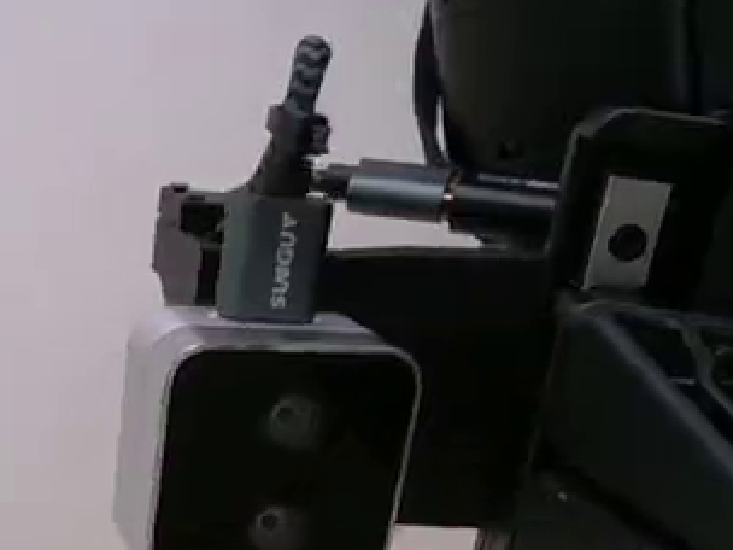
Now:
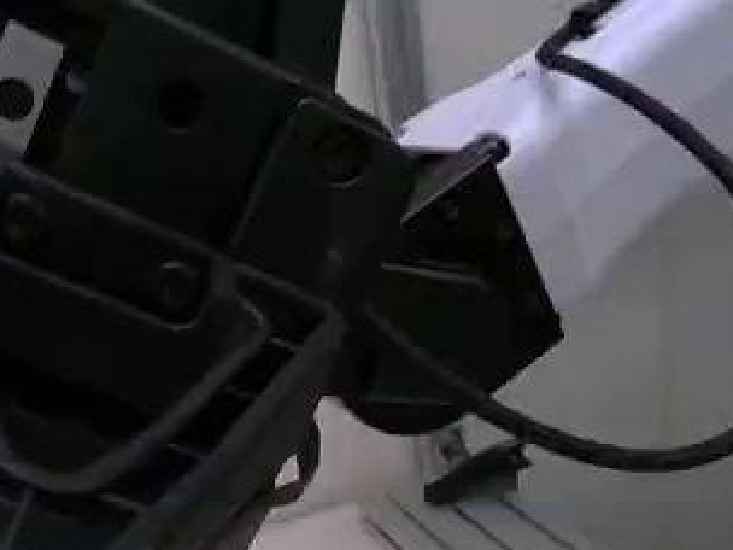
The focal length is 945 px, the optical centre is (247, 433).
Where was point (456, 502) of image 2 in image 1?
out of view
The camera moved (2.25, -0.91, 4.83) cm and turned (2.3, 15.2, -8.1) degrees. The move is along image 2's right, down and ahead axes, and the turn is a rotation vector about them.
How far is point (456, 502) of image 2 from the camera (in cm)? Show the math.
Same point in image 1: out of view, so can't triangulate
Depth by eye: about 86.6 cm
